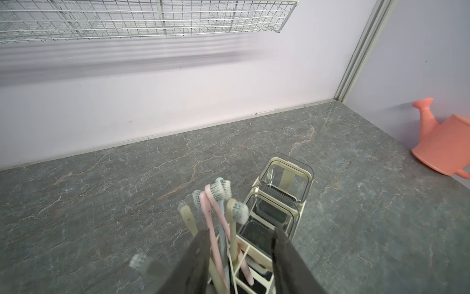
Distance from the claw tips to the toothbrush near (201, 201) is estimated at 83 millimeters.
